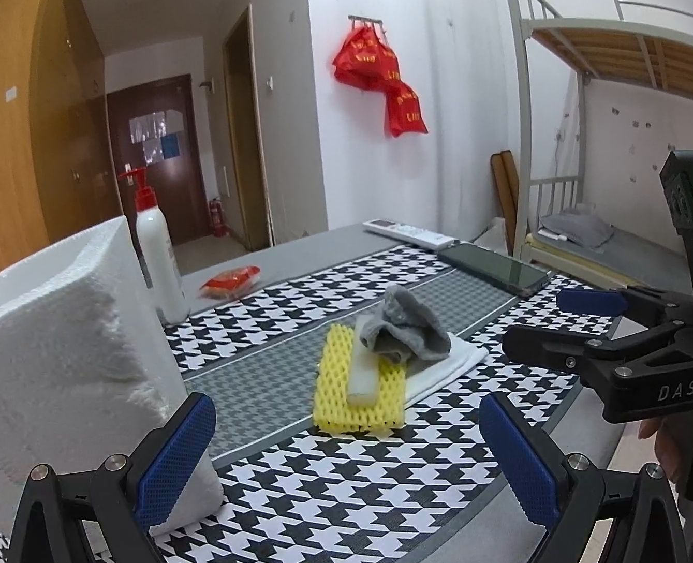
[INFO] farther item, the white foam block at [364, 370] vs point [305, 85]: point [305, 85]
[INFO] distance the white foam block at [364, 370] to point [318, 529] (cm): 12
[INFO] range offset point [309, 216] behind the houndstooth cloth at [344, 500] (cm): 147
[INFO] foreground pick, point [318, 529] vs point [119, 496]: point [119, 496]
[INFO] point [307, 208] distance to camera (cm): 163
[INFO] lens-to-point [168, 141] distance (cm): 299
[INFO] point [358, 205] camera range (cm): 154
